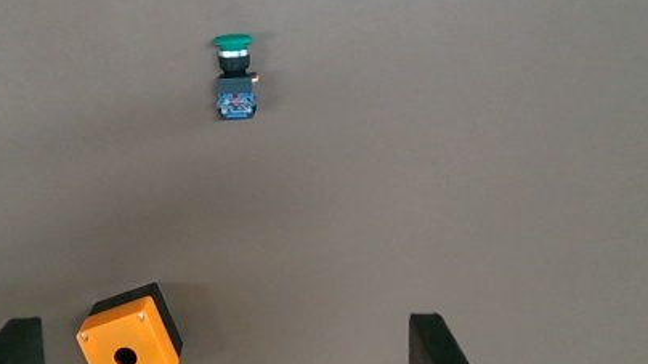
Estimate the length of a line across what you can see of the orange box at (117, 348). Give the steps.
Actual size ≈ 8.7 cm
Edges: (85, 360), (173, 330)
Size in the image = √((173 - 85)² + (360 - 330)²) = 93 px
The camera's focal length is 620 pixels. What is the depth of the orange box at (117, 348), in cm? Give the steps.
Distance = focal length × actual size / size in the image = 620 × 8.7 / 93 = 58.0 cm
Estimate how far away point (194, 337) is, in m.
0.655
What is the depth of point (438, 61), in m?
0.605
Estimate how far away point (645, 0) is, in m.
0.593
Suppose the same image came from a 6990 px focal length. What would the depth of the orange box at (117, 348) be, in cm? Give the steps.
Distance = focal length × actual size / size in the image = 6990 × 8.7 / 93 = 653.9 cm
